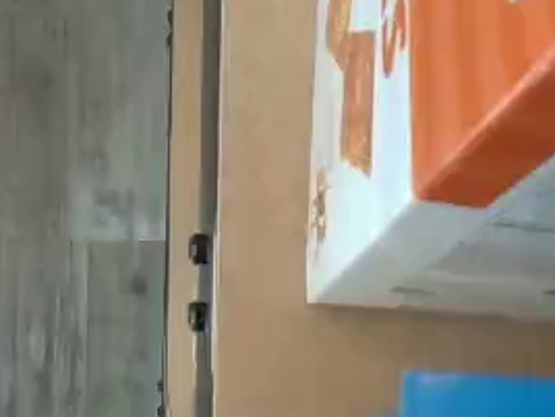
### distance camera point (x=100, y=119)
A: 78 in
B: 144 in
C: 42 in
C: 42 in

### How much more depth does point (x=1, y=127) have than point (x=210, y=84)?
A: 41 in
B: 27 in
B: 27 in

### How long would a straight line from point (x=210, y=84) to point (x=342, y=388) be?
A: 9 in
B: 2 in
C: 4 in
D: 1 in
C: 4 in

